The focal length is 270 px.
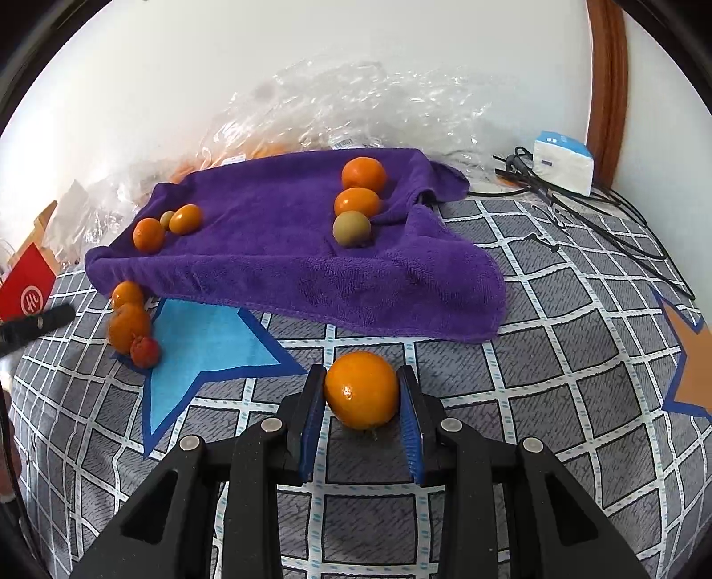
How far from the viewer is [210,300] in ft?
0.576

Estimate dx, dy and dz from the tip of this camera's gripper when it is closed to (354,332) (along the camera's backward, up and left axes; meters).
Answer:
(-0.022, 0.020, 0.005)

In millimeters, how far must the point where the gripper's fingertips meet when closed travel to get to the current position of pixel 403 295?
46

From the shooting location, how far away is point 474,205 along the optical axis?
226 millimetres

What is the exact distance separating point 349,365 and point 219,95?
1.705ft

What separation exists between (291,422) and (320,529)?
0.177 feet

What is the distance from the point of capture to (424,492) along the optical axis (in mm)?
91

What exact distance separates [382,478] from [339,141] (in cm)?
34.3

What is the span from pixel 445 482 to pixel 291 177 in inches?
12.90

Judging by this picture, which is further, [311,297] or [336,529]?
[311,297]

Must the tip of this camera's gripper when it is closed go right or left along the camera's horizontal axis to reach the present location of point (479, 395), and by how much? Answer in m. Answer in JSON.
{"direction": "right", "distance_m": 0.055}

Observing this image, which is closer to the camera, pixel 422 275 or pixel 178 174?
pixel 422 275

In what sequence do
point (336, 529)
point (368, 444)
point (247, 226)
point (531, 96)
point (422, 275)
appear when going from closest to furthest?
point (336, 529) < point (368, 444) < point (422, 275) < point (247, 226) < point (531, 96)

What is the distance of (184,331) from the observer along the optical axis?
164mm

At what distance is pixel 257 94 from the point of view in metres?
0.308

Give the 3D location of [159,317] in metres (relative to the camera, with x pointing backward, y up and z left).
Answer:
(-0.176, -0.011, 0.161)

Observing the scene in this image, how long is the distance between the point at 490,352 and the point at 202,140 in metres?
0.491

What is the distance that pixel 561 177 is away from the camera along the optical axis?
0.260 metres

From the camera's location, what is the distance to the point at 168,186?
0.283 metres

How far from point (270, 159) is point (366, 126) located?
5.12 inches

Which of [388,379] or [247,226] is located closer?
[388,379]

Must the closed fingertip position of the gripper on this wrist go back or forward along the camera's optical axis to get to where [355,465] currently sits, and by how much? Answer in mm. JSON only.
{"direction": "back", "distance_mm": 27}

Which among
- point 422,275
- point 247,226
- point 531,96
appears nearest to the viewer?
point 422,275

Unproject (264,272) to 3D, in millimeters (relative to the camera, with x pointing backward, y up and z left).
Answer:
(-149, 17, 55)

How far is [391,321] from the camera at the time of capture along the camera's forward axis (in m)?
0.144

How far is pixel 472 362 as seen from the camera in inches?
5.11

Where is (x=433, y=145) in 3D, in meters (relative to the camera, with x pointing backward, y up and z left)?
(-0.320, 0.214, -0.098)
